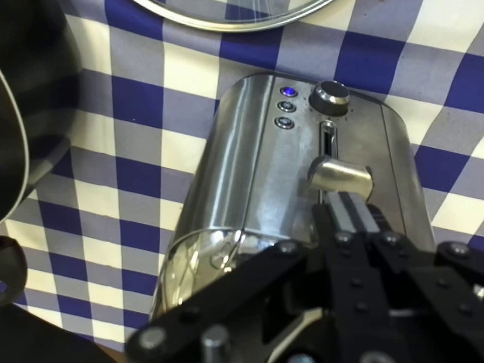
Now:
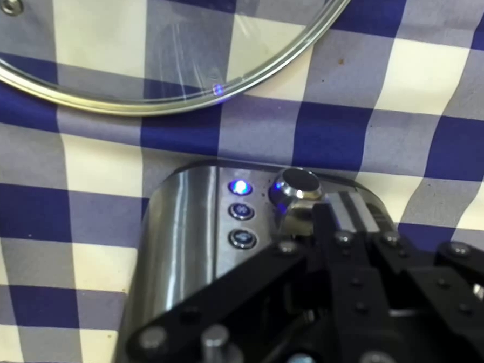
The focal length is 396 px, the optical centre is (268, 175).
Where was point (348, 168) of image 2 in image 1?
[379, 91]
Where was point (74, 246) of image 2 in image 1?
[163, 132]
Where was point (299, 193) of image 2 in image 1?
[332, 98]
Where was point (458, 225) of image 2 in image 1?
[473, 154]
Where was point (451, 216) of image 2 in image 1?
[467, 145]
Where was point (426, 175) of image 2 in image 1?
[446, 104]
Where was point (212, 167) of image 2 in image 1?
[270, 77]
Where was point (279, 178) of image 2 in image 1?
[318, 87]
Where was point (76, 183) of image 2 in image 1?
[170, 82]
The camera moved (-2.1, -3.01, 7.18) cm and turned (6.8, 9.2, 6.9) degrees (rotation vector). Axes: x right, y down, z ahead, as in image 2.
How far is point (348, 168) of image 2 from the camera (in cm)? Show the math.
Match in image 1: (379, 91)
Lens distortion: small
Corrected for the turn = (379, 91) rotated by (-6.8, -9.2, -6.9) degrees = (304, 132)
Shift in x = 304 - 348 = -44 px
Pixels from centre = 304 - 268 = 36 px
Depth = (focal length × move right - pixels from centre × move ahead) / shift = (396 × (-2.1) - 36 × 7.18) / (-44) = (-831.6 - 258.48) / (-44) = -1090.08 / (-44) = 24.8 cm
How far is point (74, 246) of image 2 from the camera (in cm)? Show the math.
Match in image 1: (163, 132)
Lens distortion: small
Corrected for the turn = (163, 132) rotated by (-6.8, -9.2, -6.9) degrees = (90, 196)
Shift in y = 196 - 246 = -50 px
Pixels from centre = 196 - 175 = 21 px
Depth = (focal length × move down - pixels from centre × move ahead) / shift = (396 × (-3.01) - 21 × 7.18) / (-50) = (-1191.96 - 150.78) / (-50) = -1342.74 / (-50) = 26.9 cm
